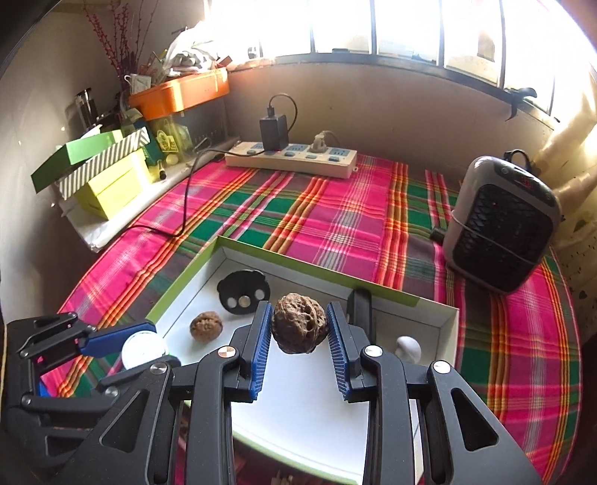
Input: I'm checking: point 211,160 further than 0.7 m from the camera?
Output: No.
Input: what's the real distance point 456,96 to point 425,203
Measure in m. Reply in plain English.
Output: About 0.255 m.
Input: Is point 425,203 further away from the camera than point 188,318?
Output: Yes.
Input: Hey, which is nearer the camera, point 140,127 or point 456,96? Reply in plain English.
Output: Point 456,96, by the look of it.
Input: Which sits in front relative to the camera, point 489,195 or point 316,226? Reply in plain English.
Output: Point 489,195 is closer.
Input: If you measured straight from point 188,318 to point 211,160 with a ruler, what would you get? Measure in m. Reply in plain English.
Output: Roughly 0.405 m.
